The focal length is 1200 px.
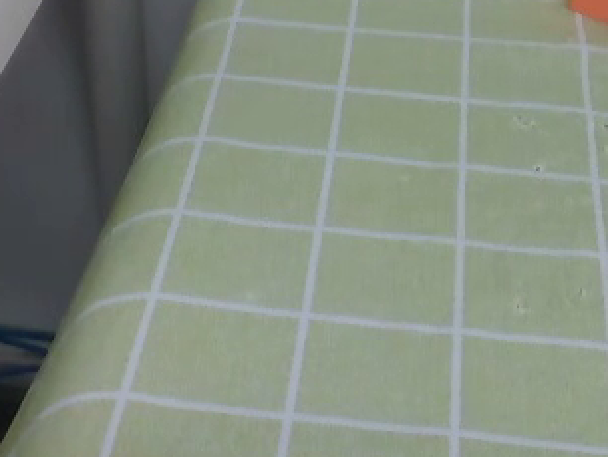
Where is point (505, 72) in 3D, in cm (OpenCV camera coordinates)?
(8.3, -6.4, 48.8)

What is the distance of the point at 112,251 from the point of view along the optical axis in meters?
0.41

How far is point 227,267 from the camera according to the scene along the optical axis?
400 mm

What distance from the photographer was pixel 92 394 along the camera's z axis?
35.9 centimetres

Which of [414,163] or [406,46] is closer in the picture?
[414,163]

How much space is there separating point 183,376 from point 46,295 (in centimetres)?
71.1

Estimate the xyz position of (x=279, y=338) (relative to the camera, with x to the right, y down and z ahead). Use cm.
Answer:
(-0.8, 3.4, 37.6)

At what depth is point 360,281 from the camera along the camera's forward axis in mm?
397

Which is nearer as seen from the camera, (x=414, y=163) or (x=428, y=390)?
(x=428, y=390)

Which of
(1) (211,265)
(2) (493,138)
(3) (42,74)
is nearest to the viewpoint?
(1) (211,265)

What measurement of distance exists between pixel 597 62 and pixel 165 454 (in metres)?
0.26

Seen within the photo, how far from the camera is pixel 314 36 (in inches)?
19.80

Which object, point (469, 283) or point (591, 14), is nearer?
point (469, 283)

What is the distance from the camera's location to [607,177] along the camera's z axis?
439mm

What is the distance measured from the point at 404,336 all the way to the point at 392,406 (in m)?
0.03

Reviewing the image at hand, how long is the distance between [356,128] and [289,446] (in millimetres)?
152

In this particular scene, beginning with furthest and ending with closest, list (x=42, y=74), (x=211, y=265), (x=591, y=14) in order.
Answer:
(x=42, y=74), (x=591, y=14), (x=211, y=265)

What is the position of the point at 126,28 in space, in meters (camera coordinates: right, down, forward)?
(-0.126, -0.142, 0.852)

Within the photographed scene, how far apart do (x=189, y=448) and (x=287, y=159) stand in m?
0.13

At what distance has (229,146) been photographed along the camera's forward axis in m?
0.45

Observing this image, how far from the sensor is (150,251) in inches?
16.02

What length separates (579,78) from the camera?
486 millimetres

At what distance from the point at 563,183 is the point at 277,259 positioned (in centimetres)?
11.3
